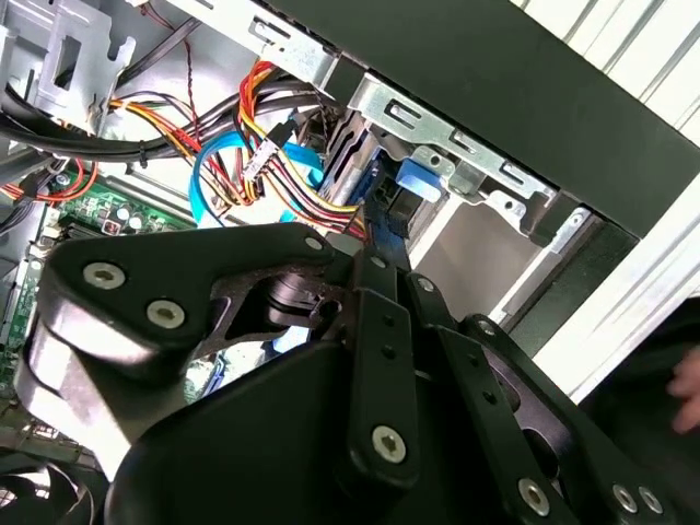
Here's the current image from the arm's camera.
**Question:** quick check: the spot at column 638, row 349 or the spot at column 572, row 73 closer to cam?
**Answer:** The spot at column 572, row 73

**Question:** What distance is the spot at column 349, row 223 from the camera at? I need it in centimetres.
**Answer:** 16.2 centimetres

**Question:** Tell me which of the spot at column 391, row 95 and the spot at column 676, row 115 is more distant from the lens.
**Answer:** The spot at column 676, row 115

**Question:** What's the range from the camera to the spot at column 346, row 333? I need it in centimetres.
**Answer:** 9.2 centimetres

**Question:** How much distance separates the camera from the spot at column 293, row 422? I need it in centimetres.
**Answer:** 6.9 centimetres

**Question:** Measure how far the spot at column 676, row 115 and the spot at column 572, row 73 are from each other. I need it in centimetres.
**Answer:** 26.5 centimetres

